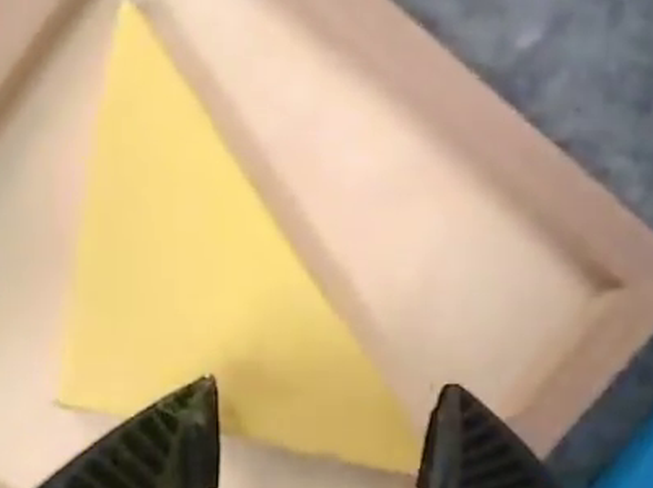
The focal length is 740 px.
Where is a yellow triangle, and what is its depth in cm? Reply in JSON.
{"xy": [192, 287], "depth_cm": 12.8}
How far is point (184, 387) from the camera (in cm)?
11.7
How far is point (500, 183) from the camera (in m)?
0.13
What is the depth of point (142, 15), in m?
0.12
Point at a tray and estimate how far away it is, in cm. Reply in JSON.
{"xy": [482, 269], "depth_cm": 13.1}
